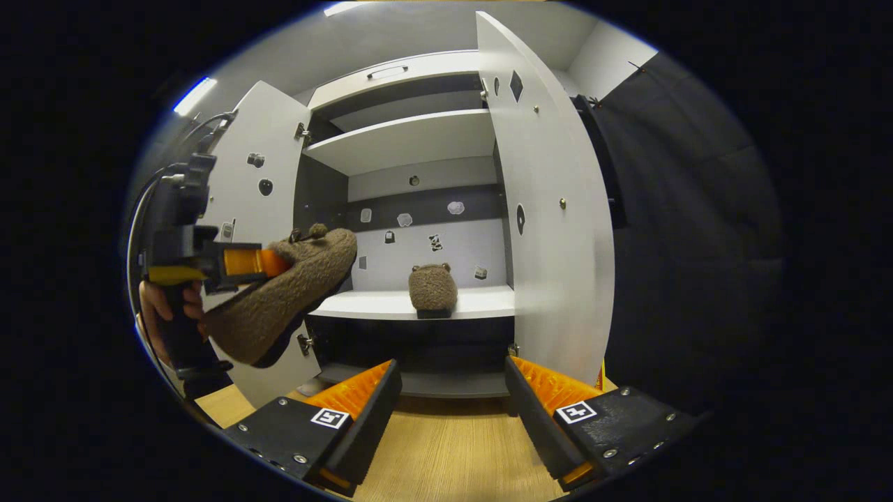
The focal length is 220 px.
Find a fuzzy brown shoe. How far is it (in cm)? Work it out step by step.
Position in the image: (432, 284)
Opposite edges: (409, 293), (457, 289)
Size in pixels = √((457 − 409)² + (293 − 289)²) = 48 px
Real size ≈ 7.7 cm
Depth = focal length × real size / size in pixels = 220 × 7.7 / 48 = 35.3 cm
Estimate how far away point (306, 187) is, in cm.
47.8
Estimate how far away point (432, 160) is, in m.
0.659
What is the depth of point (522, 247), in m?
0.293
